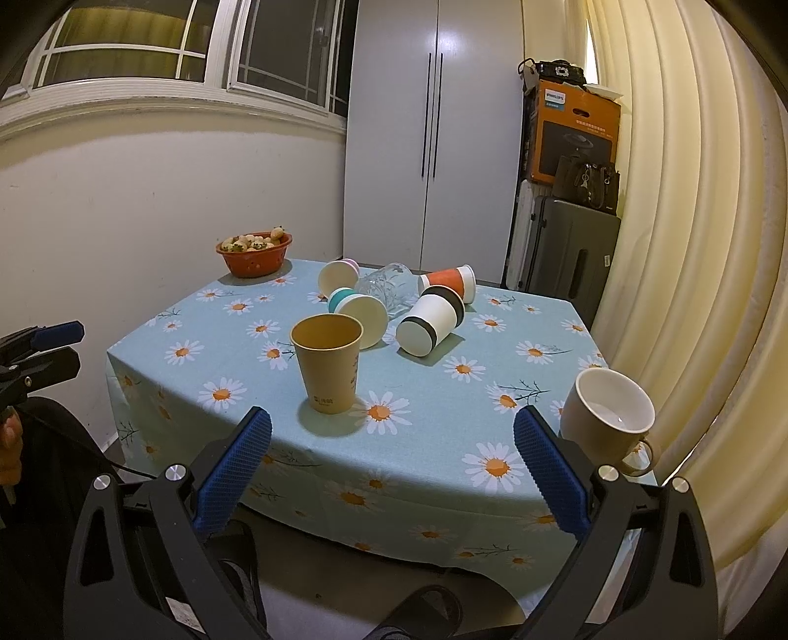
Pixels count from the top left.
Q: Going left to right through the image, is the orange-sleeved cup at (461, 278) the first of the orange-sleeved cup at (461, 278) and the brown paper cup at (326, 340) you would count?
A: No.
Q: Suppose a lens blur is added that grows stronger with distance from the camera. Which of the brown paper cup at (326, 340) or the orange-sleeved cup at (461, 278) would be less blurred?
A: The brown paper cup.
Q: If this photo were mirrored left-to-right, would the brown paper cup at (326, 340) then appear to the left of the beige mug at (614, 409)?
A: No.
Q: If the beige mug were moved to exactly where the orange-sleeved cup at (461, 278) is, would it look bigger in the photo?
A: No.
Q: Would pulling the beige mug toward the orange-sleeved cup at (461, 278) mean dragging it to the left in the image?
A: Yes.
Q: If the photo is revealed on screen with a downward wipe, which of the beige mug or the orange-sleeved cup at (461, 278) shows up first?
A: The orange-sleeved cup.
